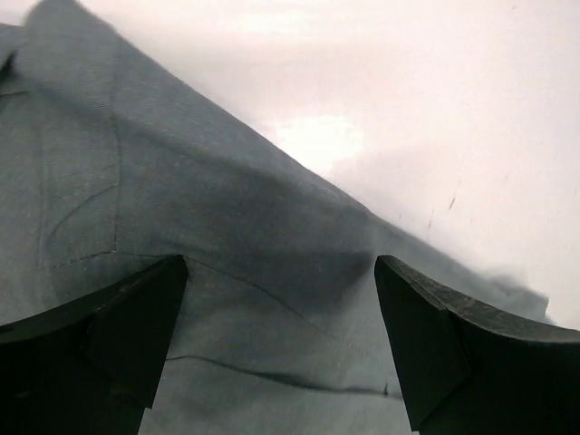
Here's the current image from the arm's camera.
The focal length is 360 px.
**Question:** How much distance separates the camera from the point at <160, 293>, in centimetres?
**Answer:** 12.4

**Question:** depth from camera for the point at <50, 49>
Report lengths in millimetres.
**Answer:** 120

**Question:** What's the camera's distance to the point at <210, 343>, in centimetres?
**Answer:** 16.1

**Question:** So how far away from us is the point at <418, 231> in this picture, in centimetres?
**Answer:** 20.1

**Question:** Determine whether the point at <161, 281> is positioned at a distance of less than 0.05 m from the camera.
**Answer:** nope

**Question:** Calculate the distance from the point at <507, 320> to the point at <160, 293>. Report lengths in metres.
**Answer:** 0.105

